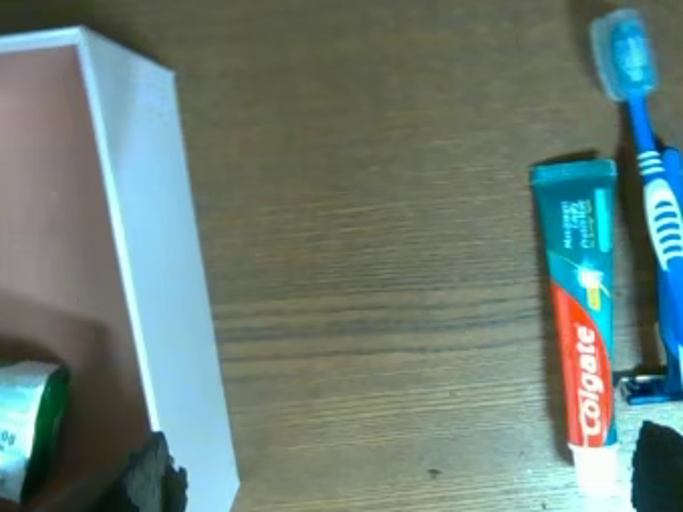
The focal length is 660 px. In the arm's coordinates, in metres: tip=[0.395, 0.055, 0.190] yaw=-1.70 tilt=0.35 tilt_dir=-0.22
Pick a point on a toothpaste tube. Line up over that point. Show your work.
Toothpaste tube: pixel (575, 184)
Spot straight below the gripper: (367, 272)
Offset right in the picture ≈ 0.090 m
Offset up in the picture ≈ 0.040 m
Picture right, in the arm's axes = (cos(yaw), sin(yaw)) = (cos(-1.70), sin(-1.70)) = (-0.129, -0.992)
Picture up, in the arm's axes = (-sin(yaw), cos(yaw)) = (0.992, -0.129)
Move = offset right × picture right + offset up × picture up = 0.090 × (-0.129, -0.992) + 0.040 × (0.992, -0.129) = (0.028, -0.094) m
Target = tip + move = (0.395, 0.055) + (0.028, -0.094) = (0.423, -0.039) m
Length of the move = √(0.028² + (-0.094)²) = 0.098 m
Already lined up (within 0.02 m)? 0.098 ≥ 0.02, so no
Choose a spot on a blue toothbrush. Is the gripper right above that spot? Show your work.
Blue toothbrush: pixel (619, 39)
Spot straight below the gripper: (367, 272)
Offset right in the picture ≈ 0.102 m
Offset up in the picture ≈ 0.099 m
Picture right, in the arm's axes = (cos(yaw), sin(yaw)) = (cos(-1.70), sin(-1.70)) = (-0.129, -0.992)
Picture up, in the arm's axes = (-sin(yaw), cos(yaw)) = (0.992, -0.129)
Move = offset right × picture right + offset up × picture up = 0.102 × (-0.129, -0.992) + 0.099 × (0.992, -0.129) = (0.085, -0.114) m
Target = tip + move = (0.395, 0.055) + (0.085, -0.114) = (0.480, -0.059) m
Length of the move = √(0.085² + (-0.114)²) = 0.142 m
Lined up (within 0.02 m)? 0.142 ≥ 0.02, so no
